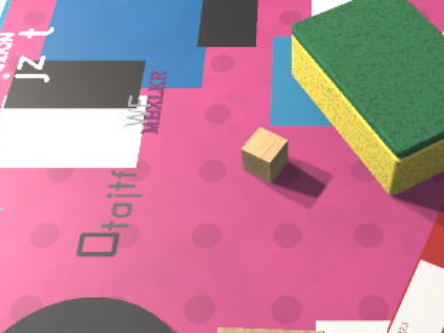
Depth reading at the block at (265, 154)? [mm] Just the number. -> 332
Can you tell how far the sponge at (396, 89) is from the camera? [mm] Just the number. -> 325
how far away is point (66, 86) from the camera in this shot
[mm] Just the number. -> 402
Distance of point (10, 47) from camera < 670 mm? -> Yes
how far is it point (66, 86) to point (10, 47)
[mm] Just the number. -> 53
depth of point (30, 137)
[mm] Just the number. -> 379
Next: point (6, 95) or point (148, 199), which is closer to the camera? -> point (148, 199)
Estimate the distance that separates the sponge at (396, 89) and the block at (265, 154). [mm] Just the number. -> 76
